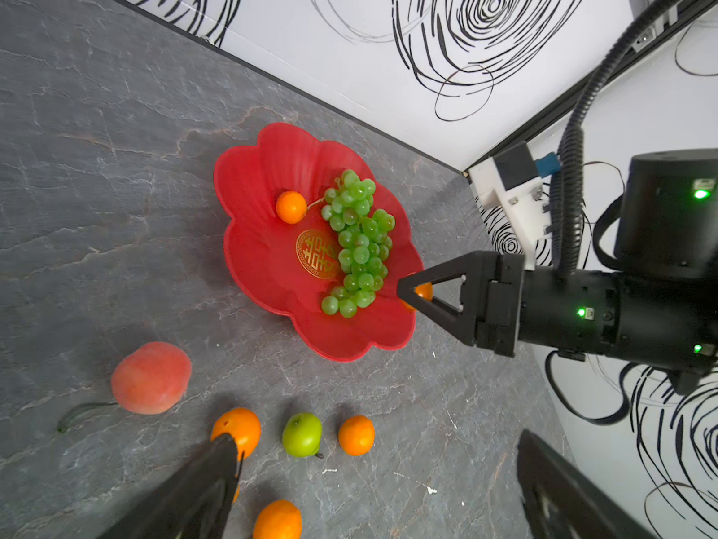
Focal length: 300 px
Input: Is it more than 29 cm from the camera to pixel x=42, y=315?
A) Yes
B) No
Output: B)
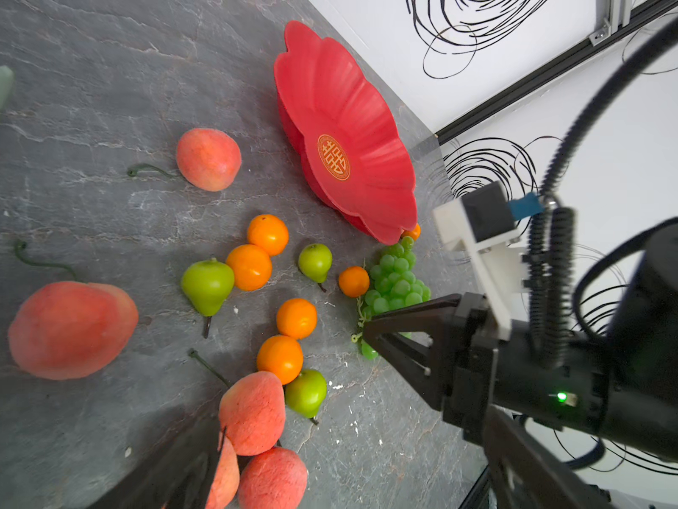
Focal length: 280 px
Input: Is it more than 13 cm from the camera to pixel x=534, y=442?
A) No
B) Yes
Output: A)
